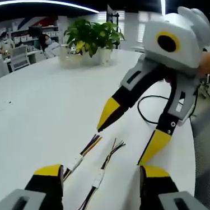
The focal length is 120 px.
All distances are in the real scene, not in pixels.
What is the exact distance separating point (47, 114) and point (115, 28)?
66.6 centimetres

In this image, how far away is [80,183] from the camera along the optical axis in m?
0.15

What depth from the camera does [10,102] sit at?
13.60 inches

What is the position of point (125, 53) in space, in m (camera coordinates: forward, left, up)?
(1.427, -0.269, 0.674)

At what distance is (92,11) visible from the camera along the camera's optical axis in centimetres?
456.7

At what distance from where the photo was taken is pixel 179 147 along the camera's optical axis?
21.3 centimetres

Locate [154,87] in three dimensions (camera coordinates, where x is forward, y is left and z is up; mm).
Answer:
(483, -215, 78)

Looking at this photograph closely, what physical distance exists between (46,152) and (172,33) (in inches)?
10.49

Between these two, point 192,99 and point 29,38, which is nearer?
point 192,99

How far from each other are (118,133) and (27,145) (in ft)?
0.67

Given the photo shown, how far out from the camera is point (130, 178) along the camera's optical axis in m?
0.16

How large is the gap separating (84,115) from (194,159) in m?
0.29

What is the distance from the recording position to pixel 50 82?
495 mm

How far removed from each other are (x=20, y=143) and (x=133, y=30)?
17.717 ft

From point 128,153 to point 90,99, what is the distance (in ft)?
0.70

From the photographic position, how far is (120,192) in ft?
0.46

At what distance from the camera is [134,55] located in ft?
4.32

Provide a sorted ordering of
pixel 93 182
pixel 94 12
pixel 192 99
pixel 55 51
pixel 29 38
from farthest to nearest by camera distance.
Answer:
1. pixel 94 12
2. pixel 29 38
3. pixel 55 51
4. pixel 93 182
5. pixel 192 99

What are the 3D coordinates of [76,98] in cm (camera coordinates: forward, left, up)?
(37.3, 9.0, 2.2)

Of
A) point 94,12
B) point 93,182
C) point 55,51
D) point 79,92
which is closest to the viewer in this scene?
point 93,182

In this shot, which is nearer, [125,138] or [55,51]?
[125,138]

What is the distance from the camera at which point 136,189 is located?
14.5cm
